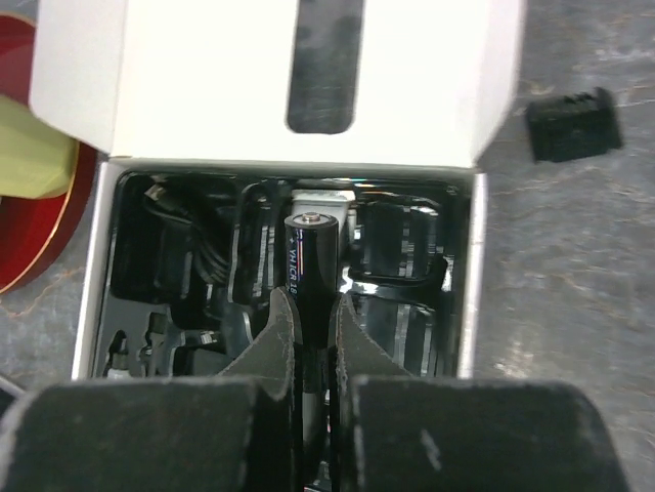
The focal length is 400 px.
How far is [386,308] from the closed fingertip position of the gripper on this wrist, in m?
0.100

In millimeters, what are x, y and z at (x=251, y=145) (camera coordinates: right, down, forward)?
(-48, -67, 261)

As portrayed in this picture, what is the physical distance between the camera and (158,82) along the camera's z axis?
28.7 centimetres

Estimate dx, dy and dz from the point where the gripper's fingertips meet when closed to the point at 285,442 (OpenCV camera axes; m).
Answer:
(-0.004, 0.006, -0.095)

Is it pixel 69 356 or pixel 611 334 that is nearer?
pixel 611 334

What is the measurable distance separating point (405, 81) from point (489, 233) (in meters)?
0.114

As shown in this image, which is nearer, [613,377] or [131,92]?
[613,377]

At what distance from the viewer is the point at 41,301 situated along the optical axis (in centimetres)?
39.2

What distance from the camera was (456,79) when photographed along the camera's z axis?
0.222 m

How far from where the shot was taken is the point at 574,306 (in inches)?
9.82

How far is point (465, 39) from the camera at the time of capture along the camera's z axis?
8.71 inches

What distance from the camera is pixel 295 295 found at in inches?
5.34

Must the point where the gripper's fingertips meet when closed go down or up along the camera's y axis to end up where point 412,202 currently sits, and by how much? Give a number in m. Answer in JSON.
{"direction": "up", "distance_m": 0.047}

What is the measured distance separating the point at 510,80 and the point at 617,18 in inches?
6.35

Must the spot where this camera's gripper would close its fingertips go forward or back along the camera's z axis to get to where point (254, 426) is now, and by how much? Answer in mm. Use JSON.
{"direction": "back", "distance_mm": 115}

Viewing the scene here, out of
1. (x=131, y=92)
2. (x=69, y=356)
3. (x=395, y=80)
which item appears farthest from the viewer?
(x=69, y=356)

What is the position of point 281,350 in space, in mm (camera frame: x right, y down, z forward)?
(-10, 24, 92)

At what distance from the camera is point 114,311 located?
11.65 inches

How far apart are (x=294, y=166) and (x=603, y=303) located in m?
0.211

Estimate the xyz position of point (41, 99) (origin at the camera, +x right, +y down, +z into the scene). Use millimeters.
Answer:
(-183, -95, 255)

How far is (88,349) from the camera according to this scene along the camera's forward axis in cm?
29.3

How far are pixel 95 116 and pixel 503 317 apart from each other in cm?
31.7

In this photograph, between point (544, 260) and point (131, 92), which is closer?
point (544, 260)

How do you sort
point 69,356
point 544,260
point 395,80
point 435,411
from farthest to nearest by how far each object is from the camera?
point 69,356 > point 544,260 > point 395,80 > point 435,411

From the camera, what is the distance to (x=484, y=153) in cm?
27.3

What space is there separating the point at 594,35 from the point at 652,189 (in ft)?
0.350

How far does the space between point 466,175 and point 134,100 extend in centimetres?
24.0
